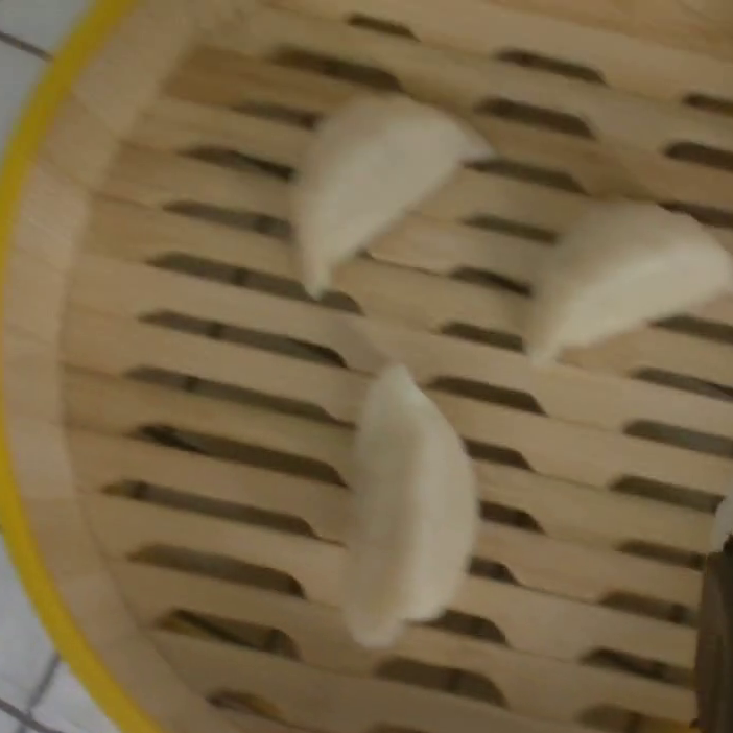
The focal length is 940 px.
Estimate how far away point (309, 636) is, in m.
0.22
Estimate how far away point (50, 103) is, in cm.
21.0
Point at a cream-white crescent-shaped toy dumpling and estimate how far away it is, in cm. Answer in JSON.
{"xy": [391, 147], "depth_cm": 23.6}
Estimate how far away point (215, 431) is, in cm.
23.5
